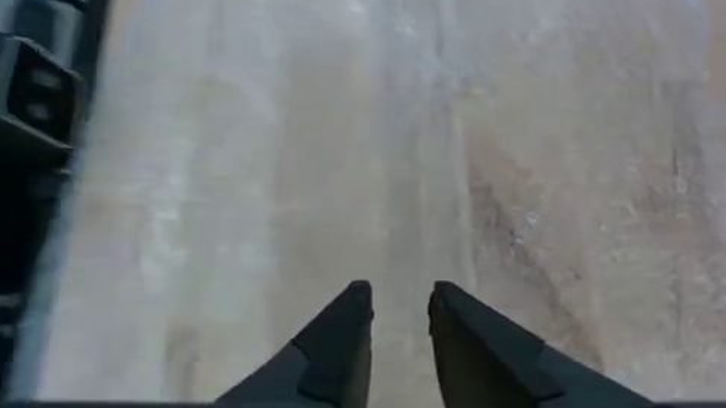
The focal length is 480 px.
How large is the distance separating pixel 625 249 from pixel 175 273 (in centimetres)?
18.6

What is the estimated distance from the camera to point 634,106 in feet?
0.685

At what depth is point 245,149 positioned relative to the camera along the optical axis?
22.5 cm

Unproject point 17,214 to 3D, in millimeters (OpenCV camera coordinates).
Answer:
(-163, 5, 227)

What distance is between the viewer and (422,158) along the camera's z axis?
0.697 feet

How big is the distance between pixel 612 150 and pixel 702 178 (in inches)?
1.44

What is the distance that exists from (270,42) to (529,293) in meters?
0.171

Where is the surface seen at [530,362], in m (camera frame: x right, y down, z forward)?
(0.024, 0.023, 0.067)

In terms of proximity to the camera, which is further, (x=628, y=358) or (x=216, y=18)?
(x=216, y=18)

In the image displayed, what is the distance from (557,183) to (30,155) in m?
0.239

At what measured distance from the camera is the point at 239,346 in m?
0.192

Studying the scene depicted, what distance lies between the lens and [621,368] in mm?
171

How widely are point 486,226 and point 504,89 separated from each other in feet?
0.217

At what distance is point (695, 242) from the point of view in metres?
0.185

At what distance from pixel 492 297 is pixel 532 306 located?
15mm

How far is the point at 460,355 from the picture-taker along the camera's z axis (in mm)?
81

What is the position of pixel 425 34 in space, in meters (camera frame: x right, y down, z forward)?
(0.030, -0.081, 0.236)

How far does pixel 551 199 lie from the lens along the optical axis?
19.8 centimetres

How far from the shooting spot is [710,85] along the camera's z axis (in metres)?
0.208
